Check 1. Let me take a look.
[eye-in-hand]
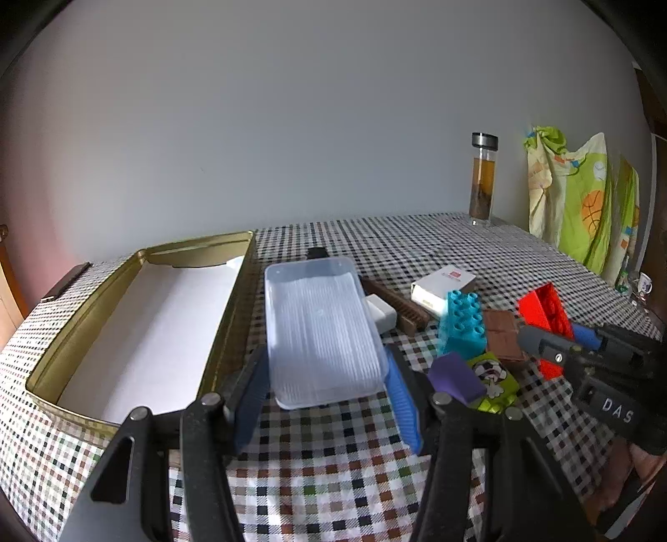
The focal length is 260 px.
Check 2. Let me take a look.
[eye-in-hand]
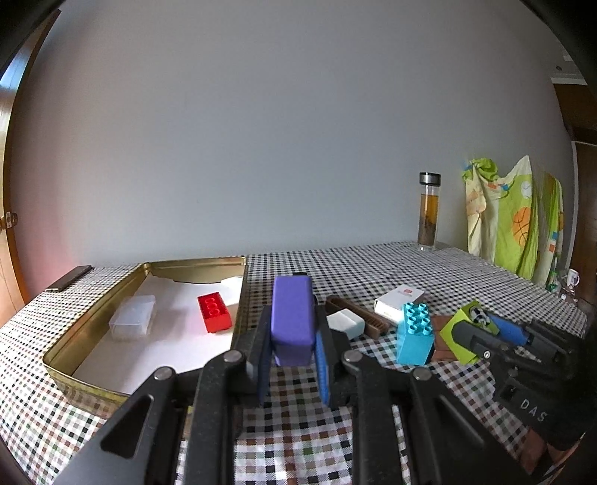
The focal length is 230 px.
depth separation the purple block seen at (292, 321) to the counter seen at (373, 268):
33.8 cm
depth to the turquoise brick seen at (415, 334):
17.8 cm
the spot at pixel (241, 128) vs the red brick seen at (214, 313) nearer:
The red brick seen at (214, 313)
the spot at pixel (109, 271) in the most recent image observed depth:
42.4 cm
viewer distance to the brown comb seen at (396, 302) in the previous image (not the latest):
23.4 cm
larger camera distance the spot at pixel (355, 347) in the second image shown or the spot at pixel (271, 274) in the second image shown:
The spot at pixel (271, 274) in the second image shown
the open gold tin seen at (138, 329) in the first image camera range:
21.4 cm
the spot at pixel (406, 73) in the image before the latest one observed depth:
38.0 cm
